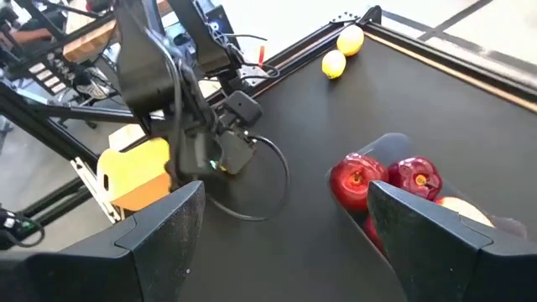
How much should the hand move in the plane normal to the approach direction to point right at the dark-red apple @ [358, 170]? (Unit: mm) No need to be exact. Right 103 mm / down 88 mm.
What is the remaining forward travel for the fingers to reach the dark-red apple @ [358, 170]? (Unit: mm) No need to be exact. 217 mm.
